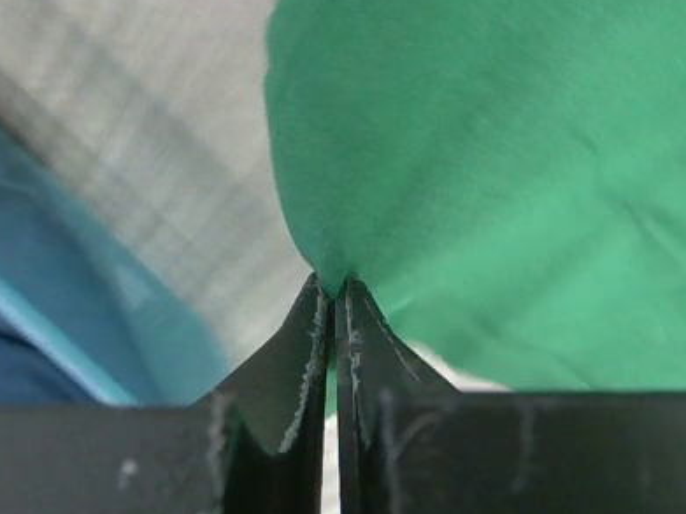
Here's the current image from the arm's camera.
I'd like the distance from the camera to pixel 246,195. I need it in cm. roughly 23.8 cm
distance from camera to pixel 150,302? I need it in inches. roughly 10.7 in
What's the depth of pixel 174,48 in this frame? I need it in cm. roughly 21.6 cm
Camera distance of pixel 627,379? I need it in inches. roughly 9.1 in
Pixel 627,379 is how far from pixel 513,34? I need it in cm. roughly 12.1 cm
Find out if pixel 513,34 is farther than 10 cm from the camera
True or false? true
